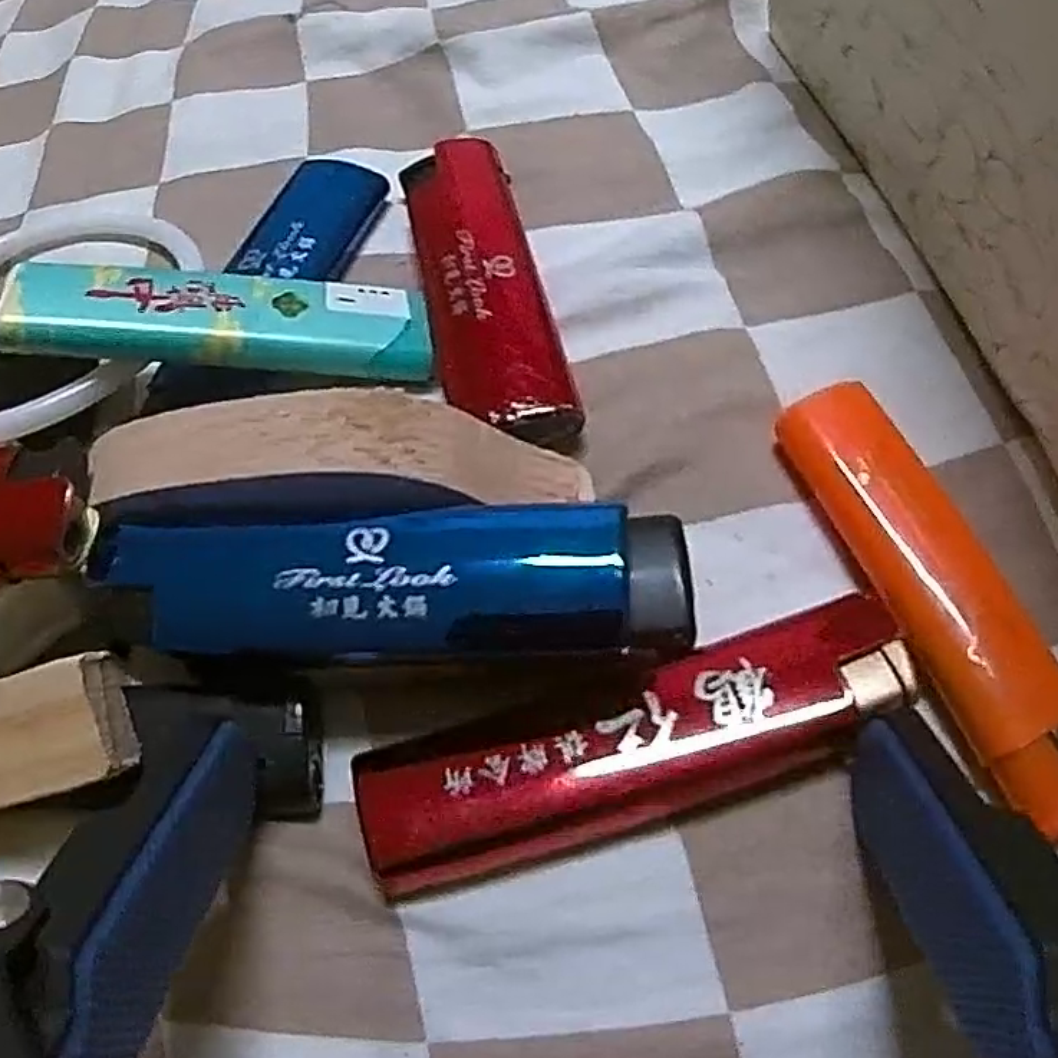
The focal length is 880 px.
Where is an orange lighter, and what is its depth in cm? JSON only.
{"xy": [974, 640], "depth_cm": 11.8}
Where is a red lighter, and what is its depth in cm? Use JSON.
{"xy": [503, 368], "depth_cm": 15.0}
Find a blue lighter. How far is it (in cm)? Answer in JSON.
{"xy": [448, 582], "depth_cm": 11.6}
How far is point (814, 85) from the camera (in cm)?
19.6
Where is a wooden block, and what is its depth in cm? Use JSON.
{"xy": [49, 731], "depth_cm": 10.5}
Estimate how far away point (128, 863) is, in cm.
7.7
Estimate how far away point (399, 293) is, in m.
0.162
